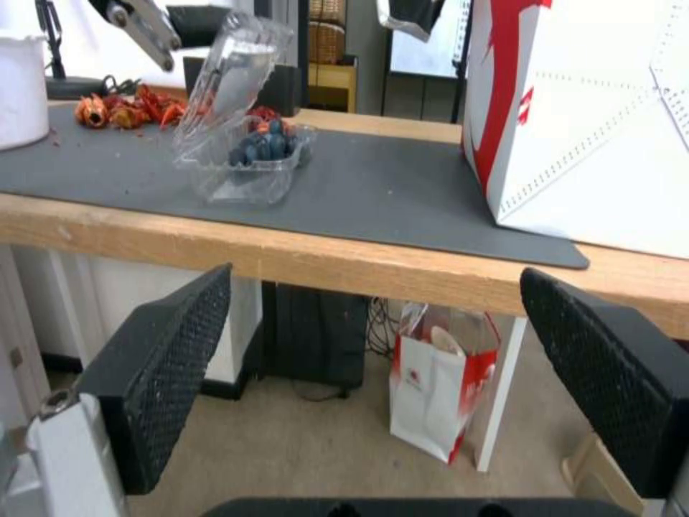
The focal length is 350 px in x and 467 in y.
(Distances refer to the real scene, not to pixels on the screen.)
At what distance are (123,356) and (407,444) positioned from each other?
1166 mm

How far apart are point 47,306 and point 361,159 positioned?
1.246 m

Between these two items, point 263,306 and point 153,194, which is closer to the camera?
point 153,194

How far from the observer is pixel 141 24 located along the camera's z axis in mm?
226

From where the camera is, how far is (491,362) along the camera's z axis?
103.4cm

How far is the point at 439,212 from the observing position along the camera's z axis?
1.173 ft

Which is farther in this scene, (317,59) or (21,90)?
(317,59)

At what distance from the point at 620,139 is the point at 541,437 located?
3.668 feet

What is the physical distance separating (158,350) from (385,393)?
1270mm

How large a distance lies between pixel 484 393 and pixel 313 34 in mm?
2026

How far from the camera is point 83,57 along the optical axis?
0.889 m

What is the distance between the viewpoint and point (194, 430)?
3.646 feet

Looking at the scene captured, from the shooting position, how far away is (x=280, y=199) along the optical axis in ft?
1.132

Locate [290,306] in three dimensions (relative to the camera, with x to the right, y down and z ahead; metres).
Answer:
(-0.235, 0.143, 1.443)

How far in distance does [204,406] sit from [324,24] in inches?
75.97

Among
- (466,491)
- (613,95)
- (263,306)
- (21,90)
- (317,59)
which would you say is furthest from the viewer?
(317,59)

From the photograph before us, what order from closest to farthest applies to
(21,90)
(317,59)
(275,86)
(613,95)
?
(613,95) < (21,90) < (275,86) < (317,59)

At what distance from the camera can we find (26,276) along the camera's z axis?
1120mm

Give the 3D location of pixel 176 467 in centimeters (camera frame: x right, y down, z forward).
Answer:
(-50.3, 45.7, 101.7)

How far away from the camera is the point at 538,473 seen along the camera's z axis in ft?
3.555

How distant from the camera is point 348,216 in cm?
32.9

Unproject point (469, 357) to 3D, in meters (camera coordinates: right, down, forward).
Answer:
(0.341, 0.206, 0.978)

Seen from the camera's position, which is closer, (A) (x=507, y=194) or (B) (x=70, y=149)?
(A) (x=507, y=194)
